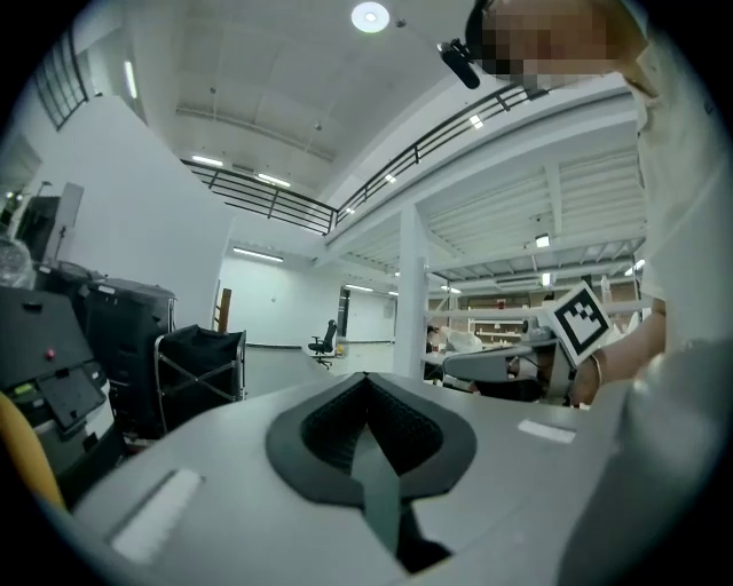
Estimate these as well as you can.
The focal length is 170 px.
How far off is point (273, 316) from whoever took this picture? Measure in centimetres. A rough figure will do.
about 410 cm

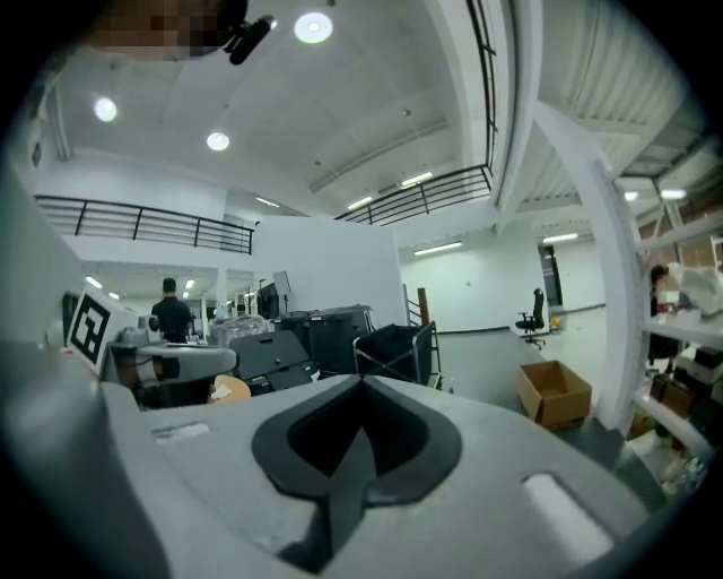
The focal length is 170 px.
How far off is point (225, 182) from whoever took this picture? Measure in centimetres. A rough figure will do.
about 352 cm

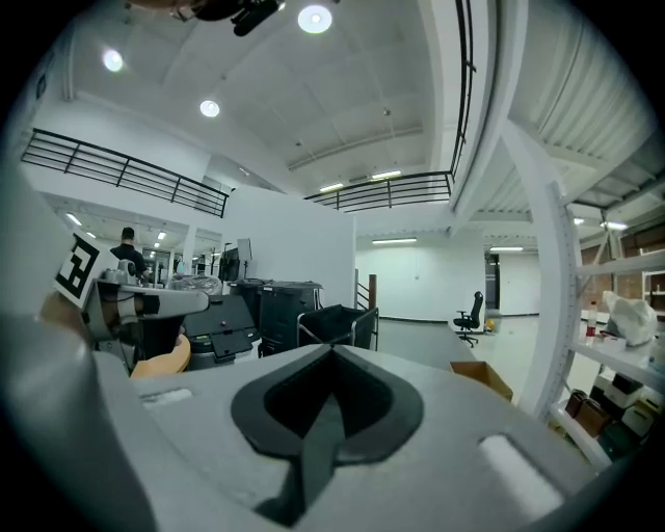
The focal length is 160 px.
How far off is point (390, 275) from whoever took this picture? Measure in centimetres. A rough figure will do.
about 442 cm

